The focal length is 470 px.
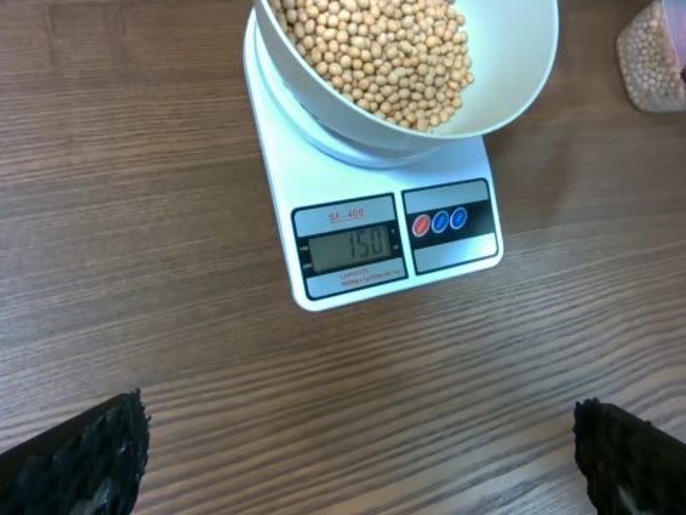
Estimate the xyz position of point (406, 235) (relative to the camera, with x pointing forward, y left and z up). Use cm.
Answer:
(29.7, -4.1, 1.4)

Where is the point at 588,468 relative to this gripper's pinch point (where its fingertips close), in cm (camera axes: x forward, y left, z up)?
(-0.1, -4.6, -1.1)

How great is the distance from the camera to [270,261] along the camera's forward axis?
0.944 feet

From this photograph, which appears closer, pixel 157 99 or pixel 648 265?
pixel 157 99

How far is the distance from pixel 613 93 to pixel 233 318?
373 mm

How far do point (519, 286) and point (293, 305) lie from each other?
17.0 cm

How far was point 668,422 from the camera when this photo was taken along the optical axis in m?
0.36

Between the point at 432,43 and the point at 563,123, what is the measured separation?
0.16 m

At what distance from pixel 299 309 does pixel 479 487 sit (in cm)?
17.4

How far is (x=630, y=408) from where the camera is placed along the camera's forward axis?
1.167 feet

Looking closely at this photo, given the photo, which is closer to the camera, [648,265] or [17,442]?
[17,442]

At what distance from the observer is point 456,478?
305 millimetres

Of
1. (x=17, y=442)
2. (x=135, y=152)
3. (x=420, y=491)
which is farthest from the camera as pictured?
(x=420, y=491)

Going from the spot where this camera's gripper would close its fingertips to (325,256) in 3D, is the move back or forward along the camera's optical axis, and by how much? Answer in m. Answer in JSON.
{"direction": "forward", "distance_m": 0.184}

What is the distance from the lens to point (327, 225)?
11.01 inches

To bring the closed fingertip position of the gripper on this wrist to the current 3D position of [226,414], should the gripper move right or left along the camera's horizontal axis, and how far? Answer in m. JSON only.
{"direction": "left", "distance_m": 0.072}

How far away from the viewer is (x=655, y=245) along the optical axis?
0.39 m

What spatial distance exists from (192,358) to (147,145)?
126mm

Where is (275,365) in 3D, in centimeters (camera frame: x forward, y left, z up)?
(28.1, 4.0, -6.5)

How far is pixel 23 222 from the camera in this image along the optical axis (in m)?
0.25

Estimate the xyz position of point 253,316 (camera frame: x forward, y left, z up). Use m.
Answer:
(0.281, 0.053, -0.035)

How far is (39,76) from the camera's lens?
0.867ft

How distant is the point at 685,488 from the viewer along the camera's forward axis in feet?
0.21

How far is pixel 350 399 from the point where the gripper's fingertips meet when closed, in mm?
204

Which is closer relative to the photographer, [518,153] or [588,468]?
[588,468]

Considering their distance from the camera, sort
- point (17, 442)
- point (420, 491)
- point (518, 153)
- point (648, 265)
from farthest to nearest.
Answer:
point (648, 265), point (518, 153), point (420, 491), point (17, 442)

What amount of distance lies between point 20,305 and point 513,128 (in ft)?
1.13
